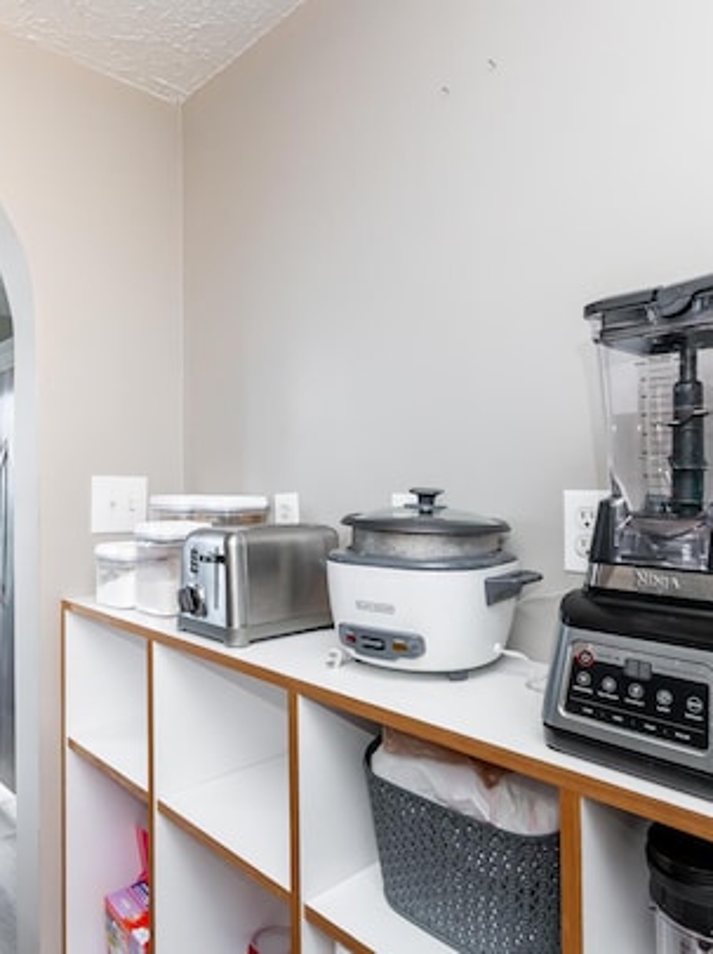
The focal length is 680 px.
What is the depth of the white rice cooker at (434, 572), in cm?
95.8
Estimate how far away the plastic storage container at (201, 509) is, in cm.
155.6
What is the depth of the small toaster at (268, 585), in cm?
120.0
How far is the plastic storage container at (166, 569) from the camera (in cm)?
138.9
